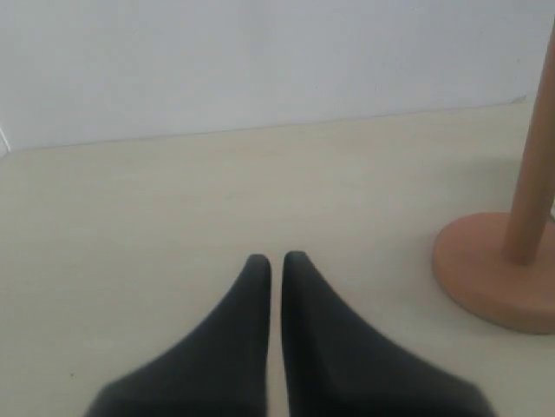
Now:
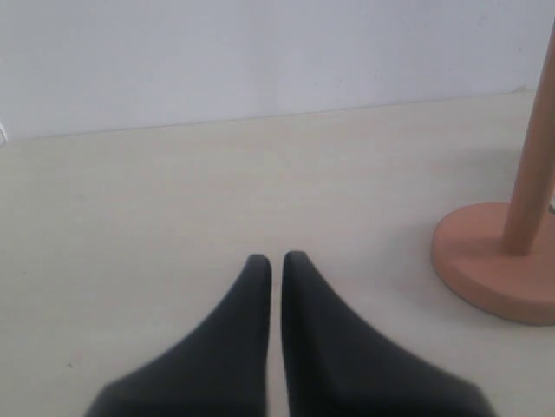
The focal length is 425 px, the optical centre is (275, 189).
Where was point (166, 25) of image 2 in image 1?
[170, 37]
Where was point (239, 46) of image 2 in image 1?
[242, 57]
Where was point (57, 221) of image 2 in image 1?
[59, 230]
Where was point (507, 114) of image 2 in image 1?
[507, 125]
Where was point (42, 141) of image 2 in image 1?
[45, 150]
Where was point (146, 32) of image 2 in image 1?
[150, 43]
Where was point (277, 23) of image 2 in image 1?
[280, 36]
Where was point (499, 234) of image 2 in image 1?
[501, 244]
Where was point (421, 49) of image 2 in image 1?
[422, 62]
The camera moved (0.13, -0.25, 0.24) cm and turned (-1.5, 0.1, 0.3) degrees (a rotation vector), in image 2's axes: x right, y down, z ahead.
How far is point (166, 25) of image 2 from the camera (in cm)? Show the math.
Match in image 1: (170, 37)
Lens distortion: small
With the camera's turn undone = (170, 37) rotated by (1.5, -0.1, -0.3) degrees = (167, 25)
Disparity in x = 167 - 166 = 1 px, too small to triangulate
Estimated depth ≈ 59.4 cm
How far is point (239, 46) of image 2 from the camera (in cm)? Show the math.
Match in image 1: (242, 57)
Lens distortion: small
With the camera's turn undone = (242, 57) rotated by (1.5, -0.1, -0.3) degrees = (240, 45)
Disparity in x = 240 - 239 = 1 px, too small to triangulate
Estimated depth ≈ 61.0 cm
